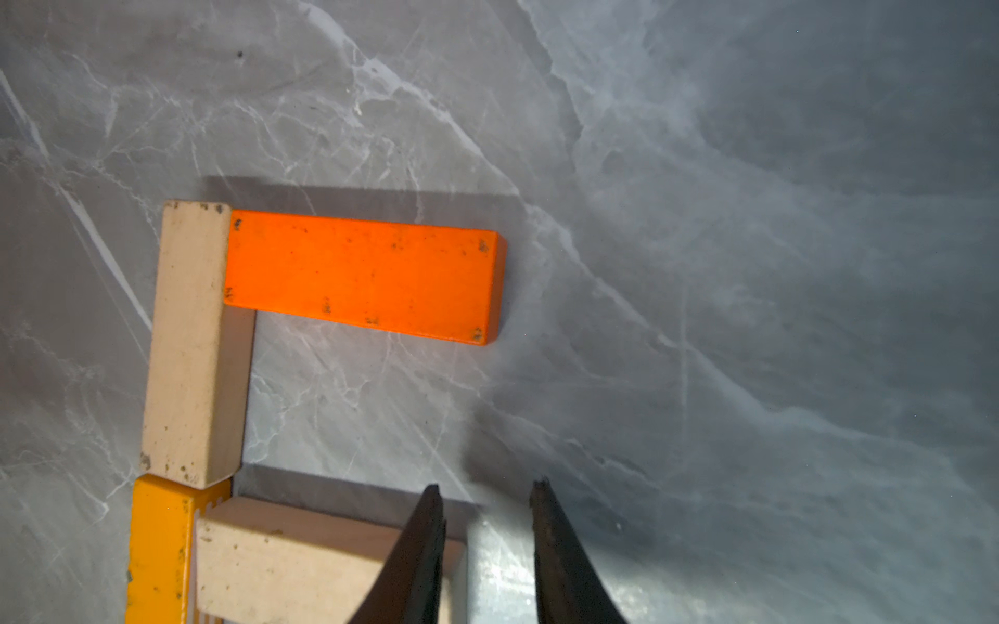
Question: Could you work out how far sideways the hand must move to line up with the wooden block located at (404, 278)? Tell me briefly.
Answer: Should be 2.4 centimeters to the left.

Question: Is the yellow building block located at (168, 505) positioned to the left or right of the gripper in this frame? Tell me briefly.
Answer: Looks like left.

Question: how far forward must the claw go to be level with the wooden block located at (404, 278)
Tell me briefly.
Answer: 2.8 centimeters or so.

Question: Quick check: fingertips to the yellow building block located at (168, 505), along the approach axis, how far? Tell me briefly.
Answer: Approx. 1.4 centimeters.

